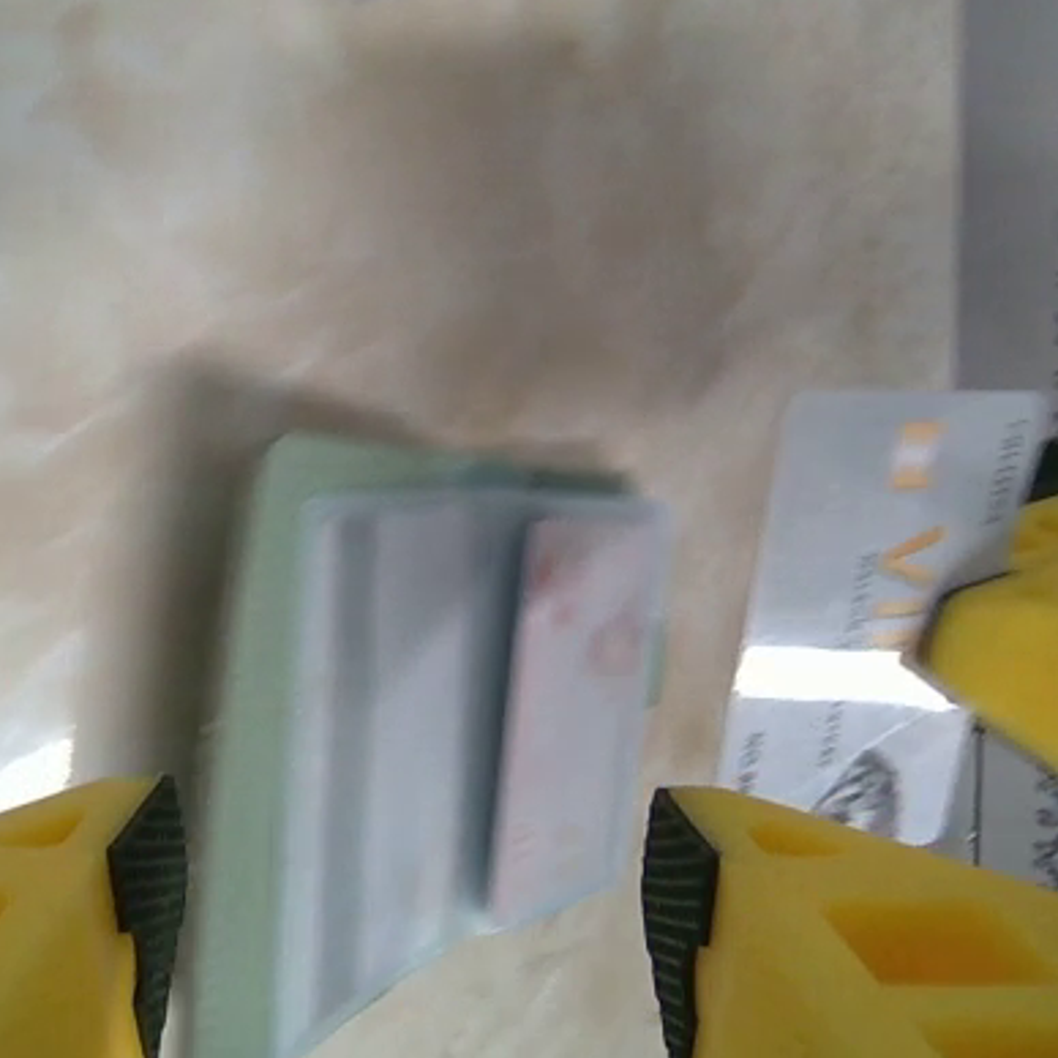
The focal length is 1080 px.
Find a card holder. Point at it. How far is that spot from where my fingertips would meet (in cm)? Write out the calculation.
Where the fingertips would meet: pixel (416, 834), depth ≈ 9.4 cm
Card holder: pixel (402, 734), depth ≈ 20.5 cm
Ahead = object depth - fingertip depth = 20.5 - 9.4 = 11.1 cm
Right of the fingertips ≈ -0.2 cm
Down from the fingertips ≈ 2.2 cm
Straight-line distance = √(ahead² + right² + down²) = √(11.1² + (-0.2)² + 2.2²) = 11.3 cm
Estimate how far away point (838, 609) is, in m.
0.17
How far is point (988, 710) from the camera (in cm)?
18.0
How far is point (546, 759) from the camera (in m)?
0.24
